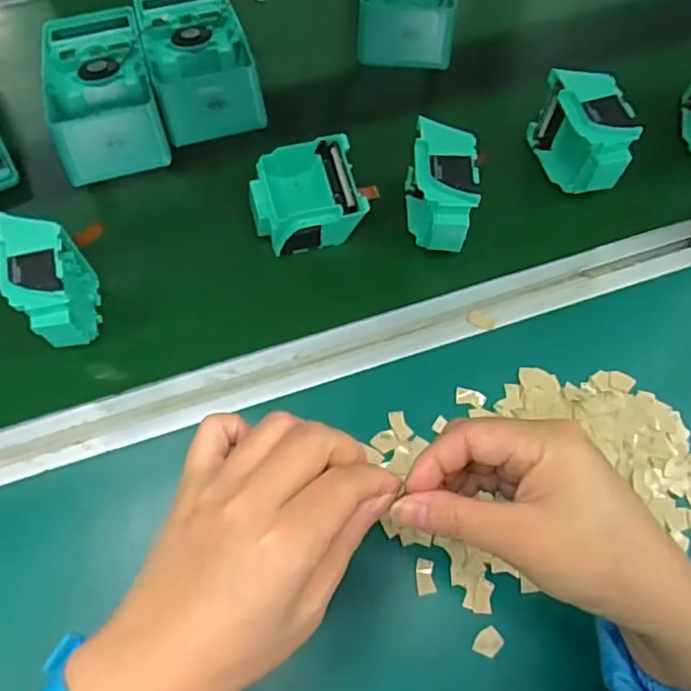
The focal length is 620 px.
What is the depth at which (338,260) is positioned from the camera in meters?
0.492

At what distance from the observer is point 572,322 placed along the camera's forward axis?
462 millimetres

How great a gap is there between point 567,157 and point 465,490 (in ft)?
1.036

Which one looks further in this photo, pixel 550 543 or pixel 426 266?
pixel 426 266

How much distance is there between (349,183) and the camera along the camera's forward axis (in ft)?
1.540

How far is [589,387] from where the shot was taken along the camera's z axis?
17.32 inches

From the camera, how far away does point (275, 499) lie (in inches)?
9.71

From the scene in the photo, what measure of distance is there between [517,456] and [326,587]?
0.100 m

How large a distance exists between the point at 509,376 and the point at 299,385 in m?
0.149

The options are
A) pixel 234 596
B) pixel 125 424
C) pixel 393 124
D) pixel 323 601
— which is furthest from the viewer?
pixel 393 124

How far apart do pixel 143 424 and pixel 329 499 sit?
21.4 centimetres

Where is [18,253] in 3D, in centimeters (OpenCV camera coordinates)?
(-20.6, -5.8, 39.4)

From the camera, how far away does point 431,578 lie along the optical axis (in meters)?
0.395

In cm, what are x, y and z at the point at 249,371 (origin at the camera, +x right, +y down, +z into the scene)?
(-6.8, 1.9, 44.2)

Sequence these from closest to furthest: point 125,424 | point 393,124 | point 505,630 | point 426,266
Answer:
1. point 505,630
2. point 125,424
3. point 426,266
4. point 393,124

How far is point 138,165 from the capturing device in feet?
1.586

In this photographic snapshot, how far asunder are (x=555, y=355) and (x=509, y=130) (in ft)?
0.696

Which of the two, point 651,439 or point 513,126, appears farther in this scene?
point 513,126

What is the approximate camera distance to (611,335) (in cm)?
46.1

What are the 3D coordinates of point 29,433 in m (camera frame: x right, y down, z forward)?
(-0.212, 0.059, 0.419)

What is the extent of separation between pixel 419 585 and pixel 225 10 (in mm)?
493

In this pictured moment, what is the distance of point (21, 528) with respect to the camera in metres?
0.397

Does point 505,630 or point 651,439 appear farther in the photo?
point 651,439
